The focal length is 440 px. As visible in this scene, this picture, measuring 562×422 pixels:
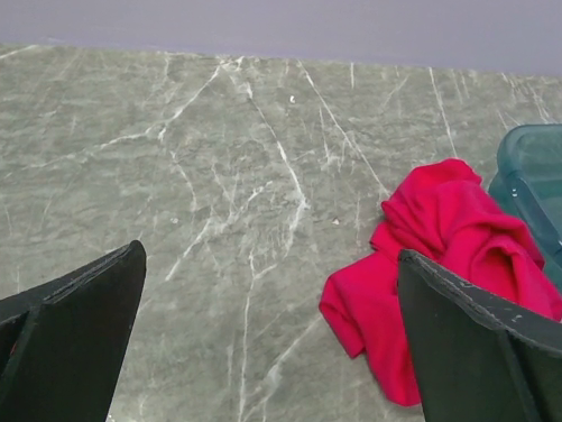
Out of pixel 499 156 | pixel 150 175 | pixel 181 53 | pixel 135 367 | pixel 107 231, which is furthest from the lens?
pixel 181 53

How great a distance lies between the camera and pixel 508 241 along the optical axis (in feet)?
1.330

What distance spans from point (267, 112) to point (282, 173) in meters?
0.101

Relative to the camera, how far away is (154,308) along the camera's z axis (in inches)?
15.45

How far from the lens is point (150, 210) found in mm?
448

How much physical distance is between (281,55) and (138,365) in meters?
0.472

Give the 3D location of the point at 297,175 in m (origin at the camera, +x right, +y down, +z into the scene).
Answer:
(0.020, -0.042, 0.524)

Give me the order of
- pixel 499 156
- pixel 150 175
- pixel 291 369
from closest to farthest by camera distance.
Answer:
pixel 291 369 → pixel 150 175 → pixel 499 156

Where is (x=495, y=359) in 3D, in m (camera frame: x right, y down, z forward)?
(0.039, 0.027, 0.079)

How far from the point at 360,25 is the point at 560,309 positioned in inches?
17.83

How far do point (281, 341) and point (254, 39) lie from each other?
16.50 inches

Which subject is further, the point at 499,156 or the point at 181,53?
the point at 181,53

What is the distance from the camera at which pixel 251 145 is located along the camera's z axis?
0.533 metres

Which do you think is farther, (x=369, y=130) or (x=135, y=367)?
(x=369, y=130)

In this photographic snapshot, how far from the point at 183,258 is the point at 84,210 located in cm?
10.8

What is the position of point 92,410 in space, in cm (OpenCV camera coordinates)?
(-4.8, 5.1, 11.3)

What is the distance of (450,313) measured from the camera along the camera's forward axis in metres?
0.100

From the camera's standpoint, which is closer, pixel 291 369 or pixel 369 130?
pixel 291 369

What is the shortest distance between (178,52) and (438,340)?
0.577 m

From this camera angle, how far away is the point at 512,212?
0.518m

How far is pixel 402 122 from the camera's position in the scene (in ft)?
2.071

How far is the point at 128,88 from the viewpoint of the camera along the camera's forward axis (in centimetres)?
53.7

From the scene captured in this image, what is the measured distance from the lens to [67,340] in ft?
0.328
